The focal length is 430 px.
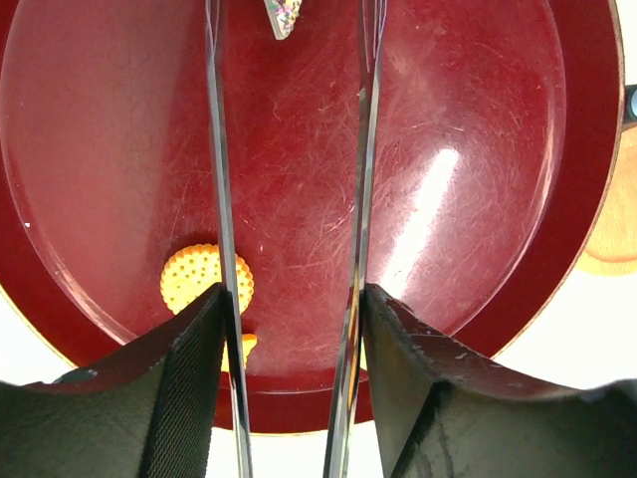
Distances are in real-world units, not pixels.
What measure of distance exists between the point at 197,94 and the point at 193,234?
7.0cm

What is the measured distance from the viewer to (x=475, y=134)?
0.220 metres

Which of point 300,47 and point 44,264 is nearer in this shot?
point 300,47

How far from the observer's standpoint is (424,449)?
0.266ft

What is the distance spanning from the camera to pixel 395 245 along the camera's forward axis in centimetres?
23.9

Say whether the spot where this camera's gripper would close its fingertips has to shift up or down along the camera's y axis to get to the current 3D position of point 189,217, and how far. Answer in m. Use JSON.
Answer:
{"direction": "up", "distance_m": 0.030}

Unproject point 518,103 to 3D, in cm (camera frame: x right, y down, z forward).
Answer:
(9.8, -6.7, 21.6)

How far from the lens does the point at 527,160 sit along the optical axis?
0.749 ft

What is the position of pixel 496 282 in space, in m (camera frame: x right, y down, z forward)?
(0.103, 0.025, 0.255)

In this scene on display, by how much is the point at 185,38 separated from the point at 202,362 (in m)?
0.148

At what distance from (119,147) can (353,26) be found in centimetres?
12.3

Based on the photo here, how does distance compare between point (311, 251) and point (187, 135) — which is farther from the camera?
point (311, 251)

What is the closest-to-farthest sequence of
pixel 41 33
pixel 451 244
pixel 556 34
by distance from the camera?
pixel 41 33, pixel 556 34, pixel 451 244

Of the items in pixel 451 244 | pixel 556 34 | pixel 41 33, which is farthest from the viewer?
pixel 451 244

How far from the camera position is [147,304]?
9.22 inches

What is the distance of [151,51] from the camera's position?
0.187 metres

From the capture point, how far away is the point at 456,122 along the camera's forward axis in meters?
0.216

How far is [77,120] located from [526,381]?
0.676 feet

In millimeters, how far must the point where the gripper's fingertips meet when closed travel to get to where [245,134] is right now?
94

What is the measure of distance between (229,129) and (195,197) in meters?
0.038

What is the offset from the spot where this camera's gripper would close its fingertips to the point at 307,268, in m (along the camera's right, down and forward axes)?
(0.002, -0.003, 0.088)

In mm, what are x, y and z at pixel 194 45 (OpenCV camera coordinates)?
(-56, -86, 188)

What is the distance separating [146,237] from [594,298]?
27.0 centimetres

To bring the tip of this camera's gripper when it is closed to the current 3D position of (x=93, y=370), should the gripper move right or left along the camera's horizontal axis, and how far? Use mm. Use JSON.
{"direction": "left", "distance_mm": 32}

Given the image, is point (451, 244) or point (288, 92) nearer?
point (288, 92)

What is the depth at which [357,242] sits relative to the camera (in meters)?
0.231

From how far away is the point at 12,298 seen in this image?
0.197 meters
